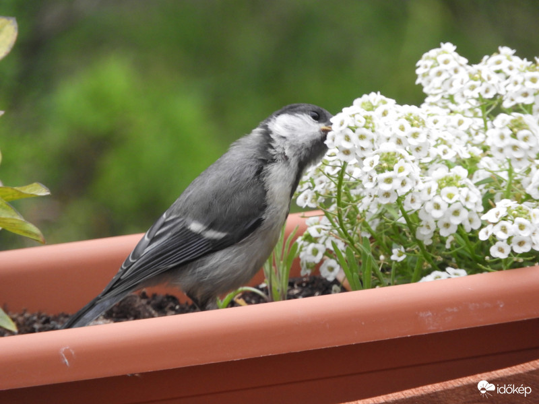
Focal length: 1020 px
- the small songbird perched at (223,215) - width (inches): 1.7
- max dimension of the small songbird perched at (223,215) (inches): 5.4
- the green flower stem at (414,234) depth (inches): 15.1
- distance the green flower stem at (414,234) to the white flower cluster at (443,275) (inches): 0.7
